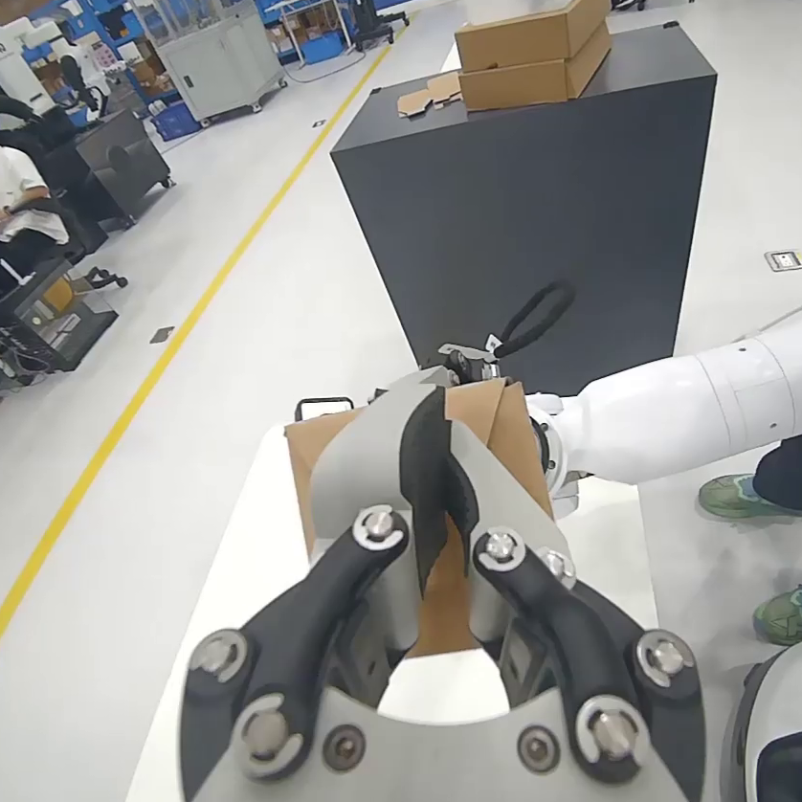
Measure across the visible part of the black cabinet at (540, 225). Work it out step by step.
Physical size: about 73.7 cm
Endpoints: (376, 264), (702, 188)
Apparent size = sqrt((702 - 376)^2 + (264 - 188)^2) = 335 px
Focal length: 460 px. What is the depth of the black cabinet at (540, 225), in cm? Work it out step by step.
Distance = focal length * physical size / apparent size = 460 * 73.7 / 335 = 101.2 cm
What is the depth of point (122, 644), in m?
1.367
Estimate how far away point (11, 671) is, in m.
1.398
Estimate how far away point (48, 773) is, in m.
1.174
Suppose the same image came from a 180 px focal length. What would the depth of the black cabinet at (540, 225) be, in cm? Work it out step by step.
Distance = focal length * physical size / apparent size = 180 * 73.7 / 335 = 39.6 cm
